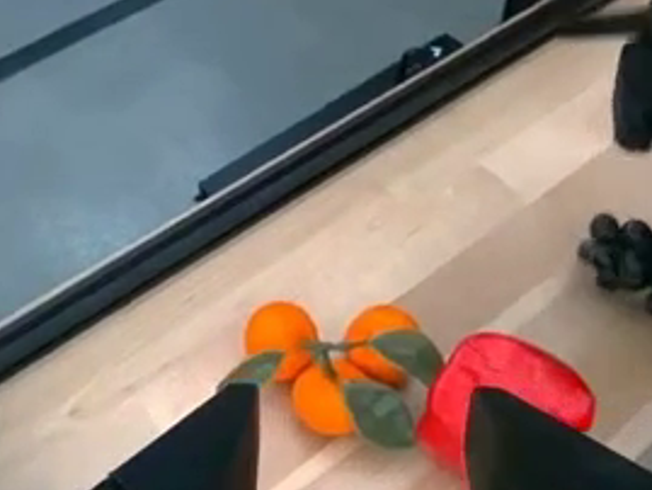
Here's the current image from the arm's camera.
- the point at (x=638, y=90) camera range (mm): 363
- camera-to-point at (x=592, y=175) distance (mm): 579
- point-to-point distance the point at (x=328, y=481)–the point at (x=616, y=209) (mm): 285
